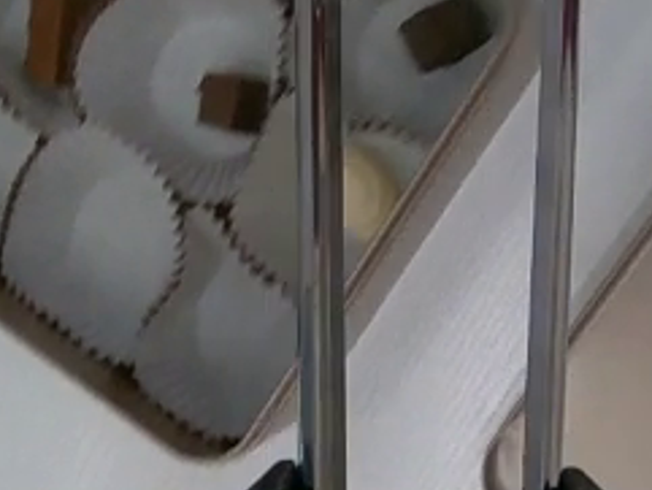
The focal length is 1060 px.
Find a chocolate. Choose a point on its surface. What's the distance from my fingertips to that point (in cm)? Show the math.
Where the fingertips would meet: at (428, 484), depth: about 14.9 cm
Chocolate: at (447, 31), depth: about 33.5 cm
Forward = object depth - fingertip depth = 33.5 - 14.9 = 18.6 cm
Right of the fingertips: about 0.3 cm
Down from the fingertips: about -12.1 cm
Straight-line distance = sqrt(forward^2 + right^2 + down^2) = sqrt(18.6^2 + 0.3^2 + (-12.1)^2) = 22.2 cm
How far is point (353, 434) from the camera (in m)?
0.384
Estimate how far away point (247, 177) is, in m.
0.347
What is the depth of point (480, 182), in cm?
36.0
